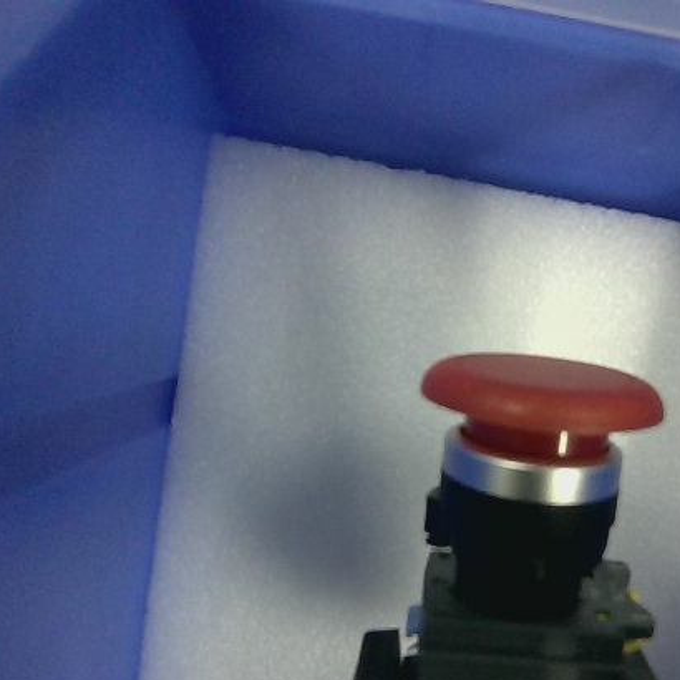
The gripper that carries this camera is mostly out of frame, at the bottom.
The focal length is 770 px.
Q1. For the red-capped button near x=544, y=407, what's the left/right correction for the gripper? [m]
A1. Right by 0.005 meters

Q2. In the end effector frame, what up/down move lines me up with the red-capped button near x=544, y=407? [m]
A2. Up by 0.060 meters

